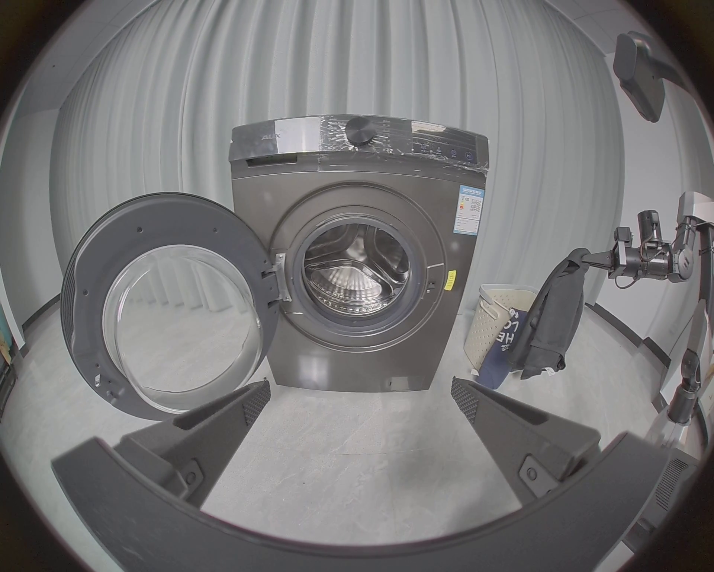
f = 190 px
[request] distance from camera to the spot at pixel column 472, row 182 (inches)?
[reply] The spot at pixel column 472, row 182 sits about 14.5 inches away.
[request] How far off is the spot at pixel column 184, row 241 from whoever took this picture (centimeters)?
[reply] It's about 25.3 centimeters away.
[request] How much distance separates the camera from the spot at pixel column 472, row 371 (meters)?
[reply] It's 0.695 meters away.
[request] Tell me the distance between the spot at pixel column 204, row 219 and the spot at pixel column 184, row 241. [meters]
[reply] About 0.052 meters.
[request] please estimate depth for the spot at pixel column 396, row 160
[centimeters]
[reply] It's 35.4 centimeters away.
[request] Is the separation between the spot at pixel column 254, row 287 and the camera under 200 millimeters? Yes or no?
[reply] No
